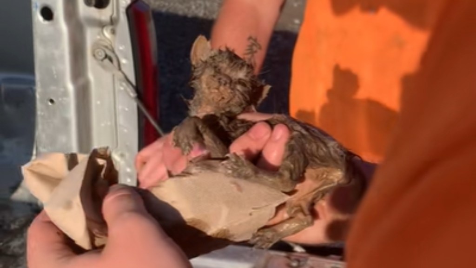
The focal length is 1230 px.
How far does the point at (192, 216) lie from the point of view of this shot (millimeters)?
It's roughly 983 millimeters from the lens.
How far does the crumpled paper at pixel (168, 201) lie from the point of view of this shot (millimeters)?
It's roughly 987 millimeters from the lens.
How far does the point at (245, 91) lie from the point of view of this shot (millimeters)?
It's roughly 1128 millimeters from the lens.
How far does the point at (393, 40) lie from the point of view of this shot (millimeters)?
It's roughly 1269 millimeters from the lens.
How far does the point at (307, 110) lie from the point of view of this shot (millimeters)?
It's roughly 1415 millimeters from the lens.
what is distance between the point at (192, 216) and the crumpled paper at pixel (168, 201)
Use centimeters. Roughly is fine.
approx 2 centimeters
